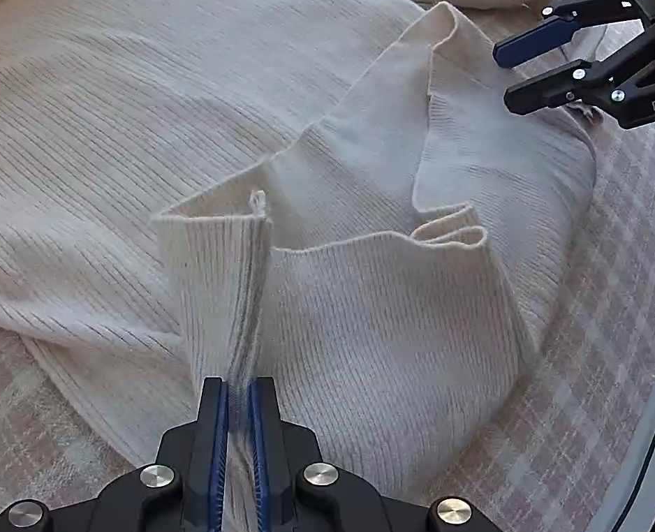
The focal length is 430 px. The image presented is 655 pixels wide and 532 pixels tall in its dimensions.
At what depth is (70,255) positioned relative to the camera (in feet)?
0.489

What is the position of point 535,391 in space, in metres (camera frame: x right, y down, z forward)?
(0.106, 0.059, 0.189)

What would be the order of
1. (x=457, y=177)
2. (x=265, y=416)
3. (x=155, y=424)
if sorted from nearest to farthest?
(x=265, y=416), (x=155, y=424), (x=457, y=177)

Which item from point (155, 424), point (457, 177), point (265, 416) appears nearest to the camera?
point (265, 416)

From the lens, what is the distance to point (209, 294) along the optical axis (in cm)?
12.6

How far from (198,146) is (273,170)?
0.043 m

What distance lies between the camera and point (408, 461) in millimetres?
136

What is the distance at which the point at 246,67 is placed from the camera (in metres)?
0.216

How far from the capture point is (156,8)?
22.8cm

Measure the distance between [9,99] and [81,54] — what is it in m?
0.050

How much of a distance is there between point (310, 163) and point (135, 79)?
4.34 inches

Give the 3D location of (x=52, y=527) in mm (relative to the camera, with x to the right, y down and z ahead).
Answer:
(-47, 48, 55)

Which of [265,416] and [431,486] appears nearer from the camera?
[265,416]

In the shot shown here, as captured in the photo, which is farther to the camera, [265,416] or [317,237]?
[317,237]

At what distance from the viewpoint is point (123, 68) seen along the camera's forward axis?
0.659 ft

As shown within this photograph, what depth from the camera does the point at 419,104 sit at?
0.217 m

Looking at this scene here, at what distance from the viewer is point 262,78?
0.214 metres

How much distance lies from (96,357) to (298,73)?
6.96 inches

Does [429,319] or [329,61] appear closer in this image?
[429,319]

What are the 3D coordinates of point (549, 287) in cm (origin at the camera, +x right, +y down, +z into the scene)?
(11.1, 1.0, 19.1)

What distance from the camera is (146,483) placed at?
68 millimetres

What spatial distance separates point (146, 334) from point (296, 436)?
0.080 meters

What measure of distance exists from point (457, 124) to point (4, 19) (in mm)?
309
